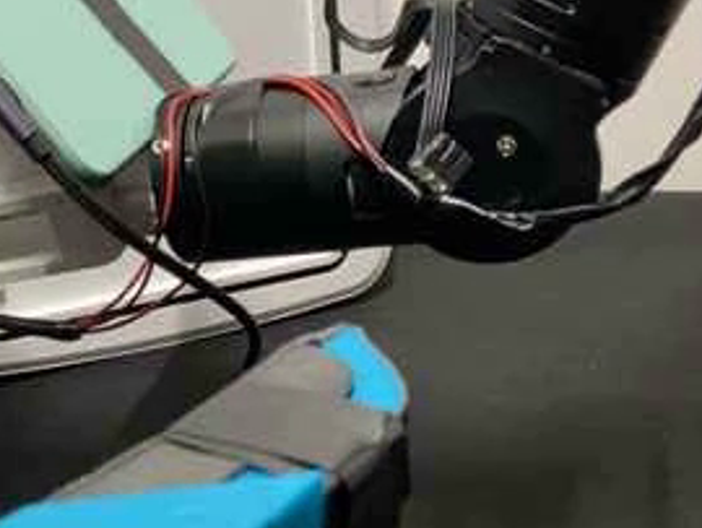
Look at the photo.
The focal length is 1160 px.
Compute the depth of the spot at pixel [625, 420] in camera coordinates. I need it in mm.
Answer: 519 millimeters
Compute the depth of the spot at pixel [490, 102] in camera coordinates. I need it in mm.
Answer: 363 millimeters
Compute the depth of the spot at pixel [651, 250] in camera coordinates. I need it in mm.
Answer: 691 millimeters
